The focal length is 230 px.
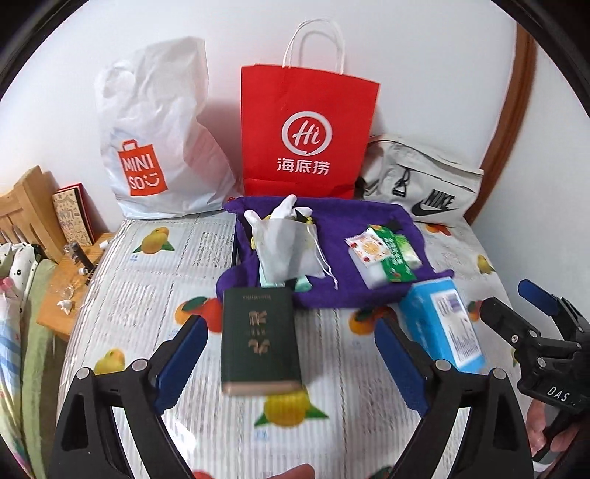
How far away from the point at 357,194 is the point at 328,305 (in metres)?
0.320

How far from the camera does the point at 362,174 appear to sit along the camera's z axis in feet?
1.459

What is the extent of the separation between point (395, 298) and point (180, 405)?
1.089 ft

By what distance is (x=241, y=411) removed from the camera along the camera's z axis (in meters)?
0.215

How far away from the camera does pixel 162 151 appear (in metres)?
0.269

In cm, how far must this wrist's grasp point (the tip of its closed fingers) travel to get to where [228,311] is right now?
12.7

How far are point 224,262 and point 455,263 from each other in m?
0.477

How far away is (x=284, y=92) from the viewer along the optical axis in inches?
11.46

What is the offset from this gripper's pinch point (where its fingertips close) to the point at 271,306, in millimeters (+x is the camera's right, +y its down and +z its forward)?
(-21, 20, 113)

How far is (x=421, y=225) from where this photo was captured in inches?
18.93

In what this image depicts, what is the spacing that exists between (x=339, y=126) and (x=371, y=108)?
0.068 m

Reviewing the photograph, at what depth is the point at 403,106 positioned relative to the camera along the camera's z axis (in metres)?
0.402

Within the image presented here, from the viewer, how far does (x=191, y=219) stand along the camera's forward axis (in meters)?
0.406

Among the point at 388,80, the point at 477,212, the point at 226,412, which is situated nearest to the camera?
the point at 226,412

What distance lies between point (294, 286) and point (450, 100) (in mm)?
602

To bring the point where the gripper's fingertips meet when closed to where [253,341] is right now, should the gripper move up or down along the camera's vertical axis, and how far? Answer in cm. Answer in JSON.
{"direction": "down", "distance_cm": 5.1}

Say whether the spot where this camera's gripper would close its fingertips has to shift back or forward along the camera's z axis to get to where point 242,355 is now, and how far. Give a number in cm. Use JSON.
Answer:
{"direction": "forward", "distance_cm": 7.4}

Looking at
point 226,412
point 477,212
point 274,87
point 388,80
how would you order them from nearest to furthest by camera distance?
point 226,412 → point 274,87 → point 388,80 → point 477,212

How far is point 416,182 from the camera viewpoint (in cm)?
40.9

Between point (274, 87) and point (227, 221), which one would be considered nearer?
point (274, 87)

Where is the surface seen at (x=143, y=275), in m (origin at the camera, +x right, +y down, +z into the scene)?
(-0.242, 0.032, 0.314)

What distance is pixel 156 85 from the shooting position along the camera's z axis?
19.9cm

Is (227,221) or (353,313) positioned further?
(227,221)

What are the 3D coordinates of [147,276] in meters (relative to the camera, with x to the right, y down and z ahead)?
(-0.233, 0.033, 0.314)

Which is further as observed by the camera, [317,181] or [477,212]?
[477,212]

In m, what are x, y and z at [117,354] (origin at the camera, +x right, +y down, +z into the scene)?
(-0.242, 0.137, 0.225)

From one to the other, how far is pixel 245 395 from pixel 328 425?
10.9 cm
